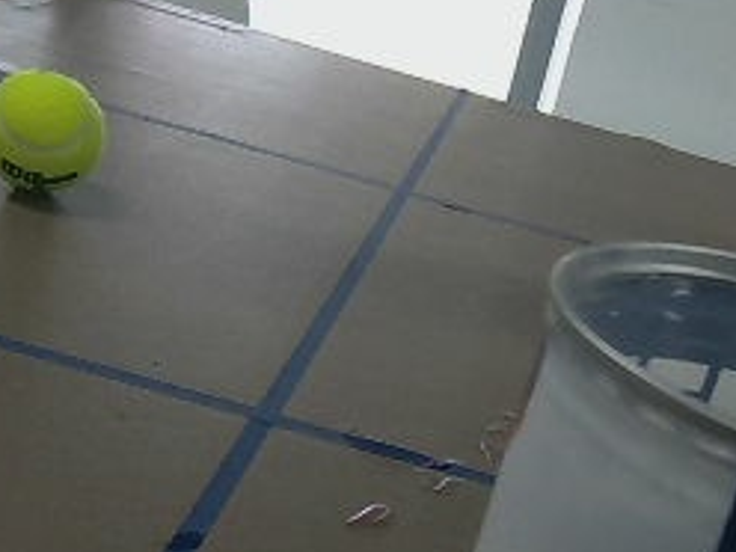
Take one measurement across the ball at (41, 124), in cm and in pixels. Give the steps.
Physical size: about 6.4 cm
Edge pixels: (41, 72), (41, 191)
Size in pixels = 191 - 72 = 119 px
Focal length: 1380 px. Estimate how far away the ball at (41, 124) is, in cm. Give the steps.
Distance from the camera = focal length * physical size / size in pixels = 1380 * 6.4 / 119 = 74.2 cm
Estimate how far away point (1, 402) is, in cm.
55.3
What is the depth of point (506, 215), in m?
0.979
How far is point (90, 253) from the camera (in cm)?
71.4
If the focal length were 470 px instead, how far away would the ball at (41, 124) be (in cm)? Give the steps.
Distance from the camera = focal length * physical size / size in pixels = 470 * 6.4 / 119 = 25.3 cm
